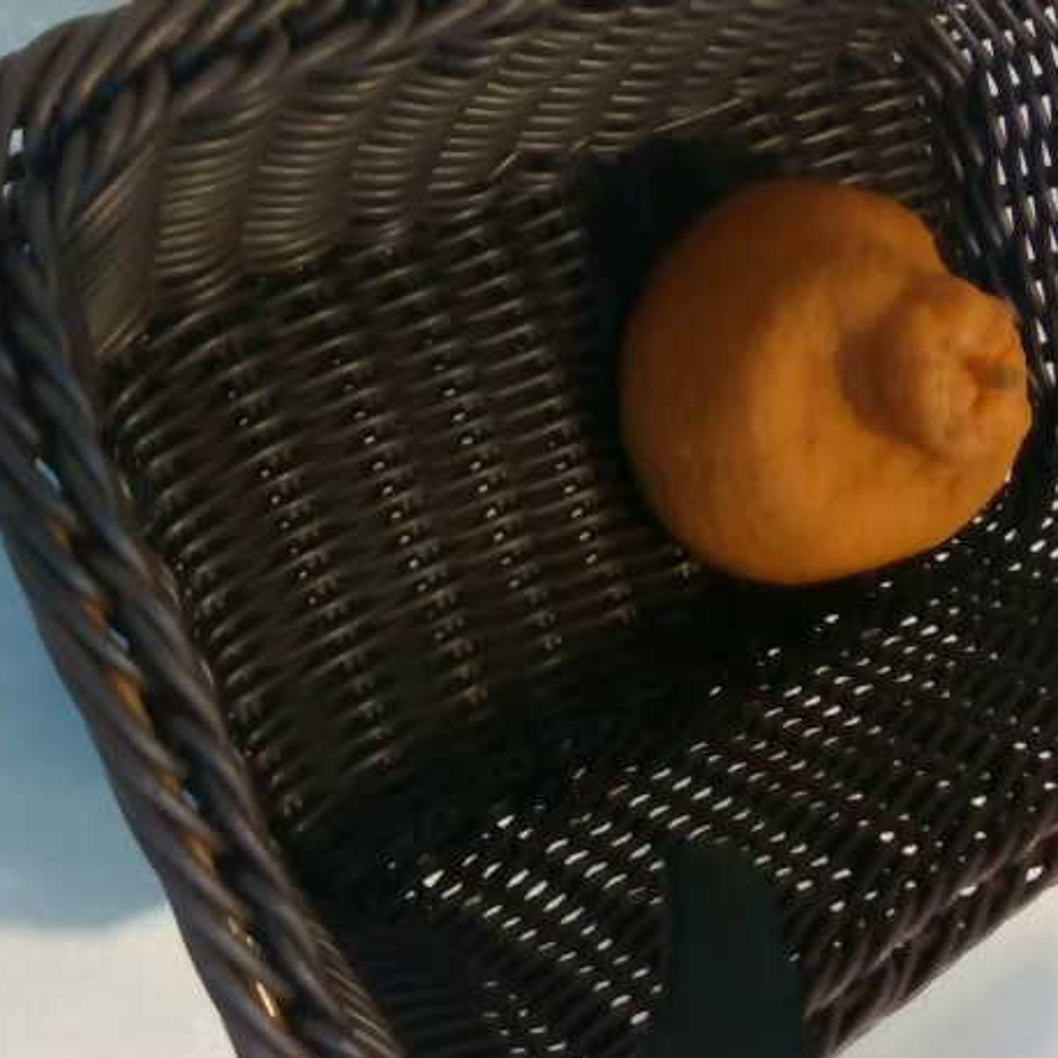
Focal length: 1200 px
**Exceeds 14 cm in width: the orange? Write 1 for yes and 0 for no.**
0

